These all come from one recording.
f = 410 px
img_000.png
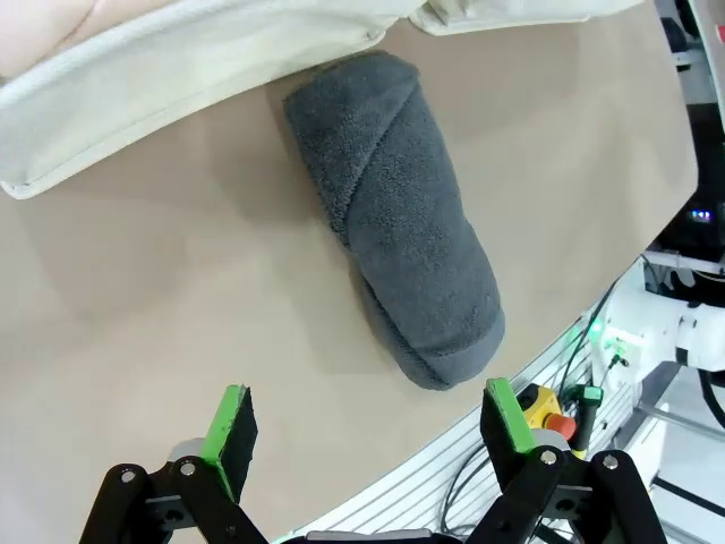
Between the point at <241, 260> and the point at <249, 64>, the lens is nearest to the point at <249, 64>.
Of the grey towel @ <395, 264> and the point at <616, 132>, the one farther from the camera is the point at <616, 132>.
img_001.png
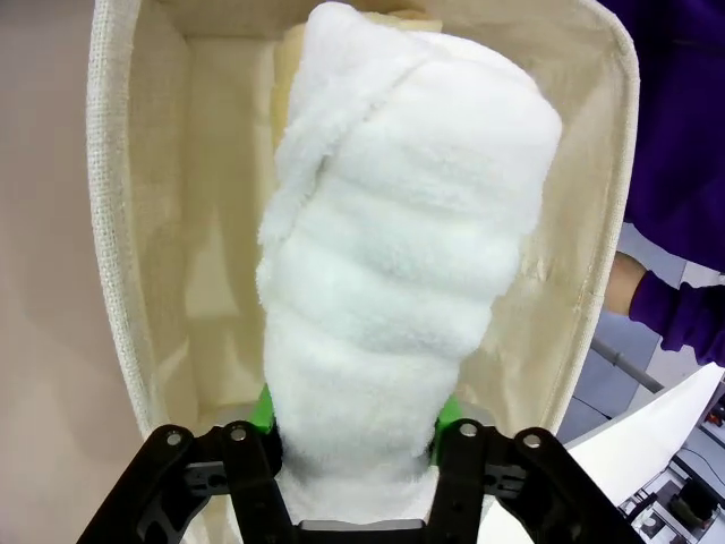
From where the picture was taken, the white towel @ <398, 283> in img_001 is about 97mm away.
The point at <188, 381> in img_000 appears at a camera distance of 245mm.
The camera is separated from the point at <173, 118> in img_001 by 173mm.
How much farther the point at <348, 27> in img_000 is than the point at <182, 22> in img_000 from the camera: 106mm.
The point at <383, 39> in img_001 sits 87mm from the camera.
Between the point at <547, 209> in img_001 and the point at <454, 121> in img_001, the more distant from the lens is the point at <547, 209> in img_001.
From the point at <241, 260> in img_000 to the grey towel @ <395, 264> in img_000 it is 97mm.
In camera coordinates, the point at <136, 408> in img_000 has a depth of 231mm.
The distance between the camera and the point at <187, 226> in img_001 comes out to 215mm.
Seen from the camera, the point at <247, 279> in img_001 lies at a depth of 243mm.
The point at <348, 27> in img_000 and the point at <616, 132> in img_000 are 382mm apart.
